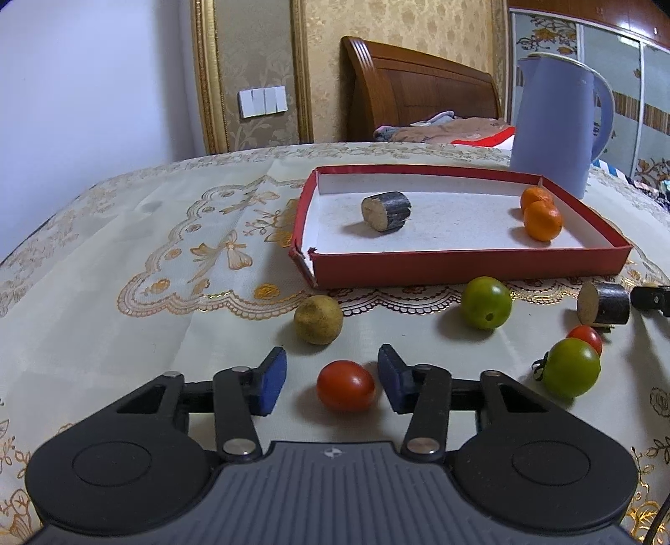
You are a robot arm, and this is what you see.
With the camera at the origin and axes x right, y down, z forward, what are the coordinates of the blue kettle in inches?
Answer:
(13.8, -8.1, 14.3)
